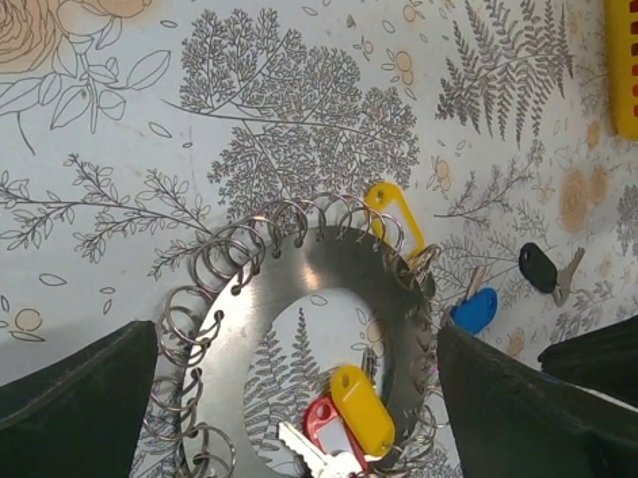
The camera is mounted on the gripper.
Which gripper side, right or left, should face the blue tag at pixel x=474, y=313 for a sideways push, as the camera sees it? Answer in JSON. Answer: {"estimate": "right"}
If the image were flipped only top to bottom, which side of the blue tag at pixel x=474, y=313 would the small yellow key at pixel x=362, y=409 be on, right or left? Answer in JSON. Answer: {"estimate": "left"}
With pixel rows counted downward from the top edge, which has the smaller row number, the small yellow key at pixel x=362, y=409 or the blue tag at pixel x=474, y=313? Answer in JSON. Answer: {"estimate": "the blue tag"}
